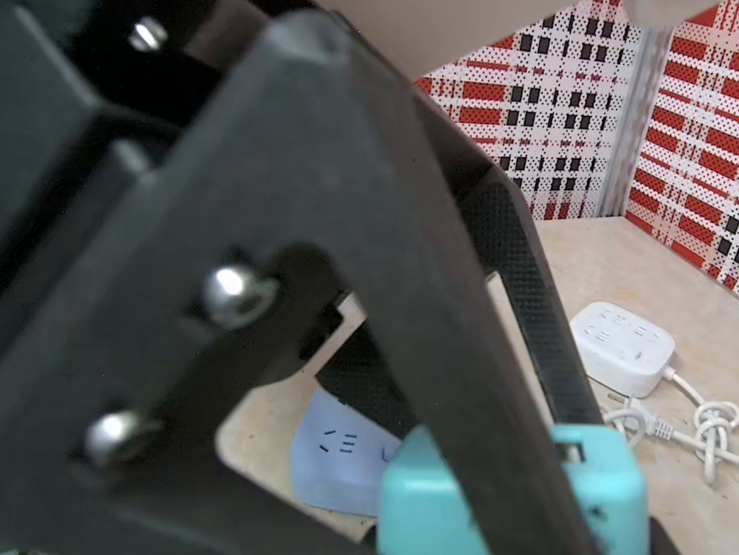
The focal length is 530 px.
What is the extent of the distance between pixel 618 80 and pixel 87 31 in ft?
2.86

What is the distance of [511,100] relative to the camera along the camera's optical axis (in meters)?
0.74

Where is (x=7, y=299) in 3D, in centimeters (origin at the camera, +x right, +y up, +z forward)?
(-4.2, -0.2, 7.7)

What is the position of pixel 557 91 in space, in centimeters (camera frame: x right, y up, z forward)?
(29.0, 26.7, 75.6)

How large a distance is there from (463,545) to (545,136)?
31.50 inches

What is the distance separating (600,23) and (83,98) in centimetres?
82.2

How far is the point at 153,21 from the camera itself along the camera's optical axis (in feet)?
0.23

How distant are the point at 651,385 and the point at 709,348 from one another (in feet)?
0.48

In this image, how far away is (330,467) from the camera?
1.168 feet

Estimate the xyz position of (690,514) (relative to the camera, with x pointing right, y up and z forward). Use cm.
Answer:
(23.9, -16.7, 35.3)

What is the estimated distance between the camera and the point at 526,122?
0.77 m

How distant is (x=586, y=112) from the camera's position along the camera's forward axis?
2.587ft

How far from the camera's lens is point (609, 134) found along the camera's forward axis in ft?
2.69

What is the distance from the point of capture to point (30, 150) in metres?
0.07

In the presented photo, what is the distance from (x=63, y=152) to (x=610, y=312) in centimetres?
53.9

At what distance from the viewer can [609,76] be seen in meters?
0.77

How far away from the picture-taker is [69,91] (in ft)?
0.23

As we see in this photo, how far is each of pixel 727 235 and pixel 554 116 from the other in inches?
12.39
